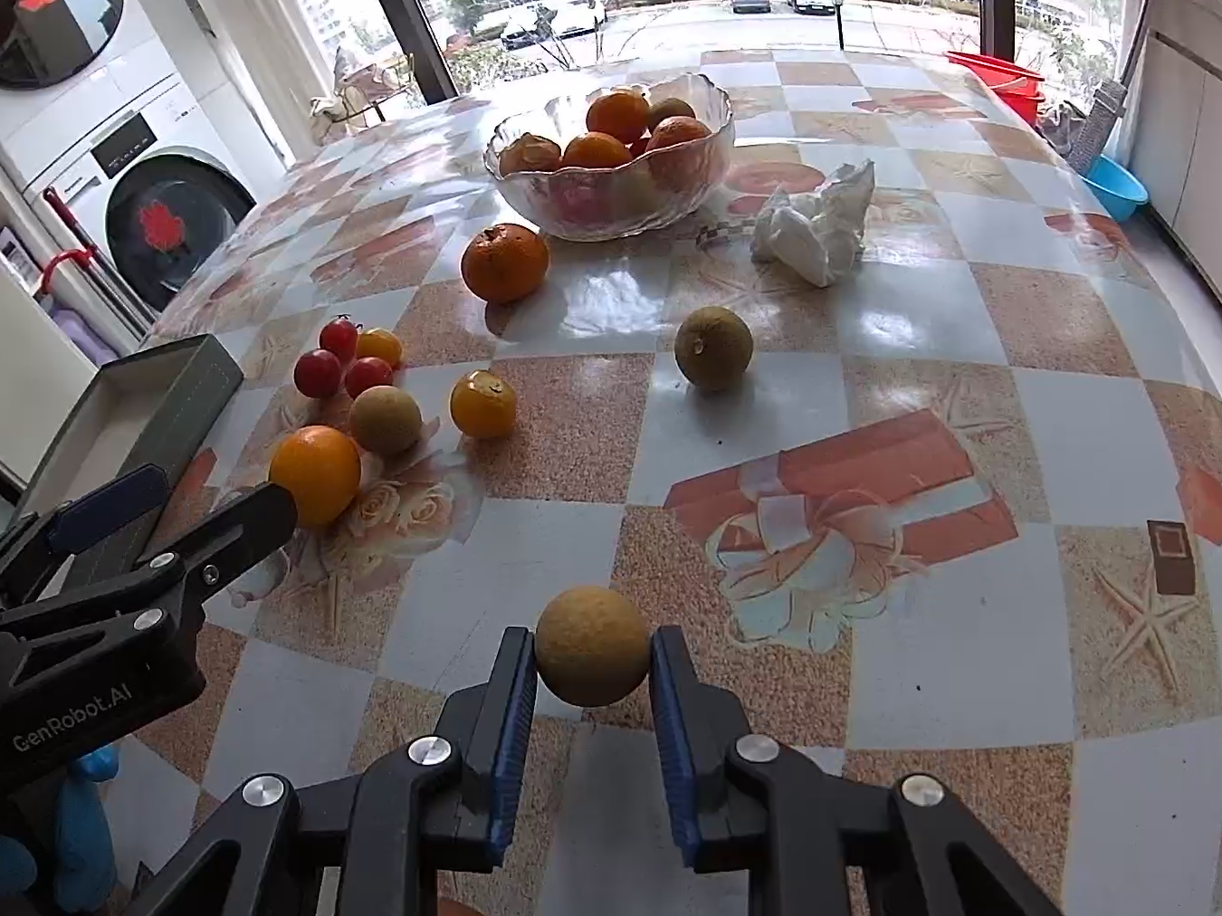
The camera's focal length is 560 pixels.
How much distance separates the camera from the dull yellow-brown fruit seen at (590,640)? The depth is 10.8 centimetres.
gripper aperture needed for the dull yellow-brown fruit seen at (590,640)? Something like 2.3 centimetres.
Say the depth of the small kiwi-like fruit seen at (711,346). That's 16.1 centimetres.
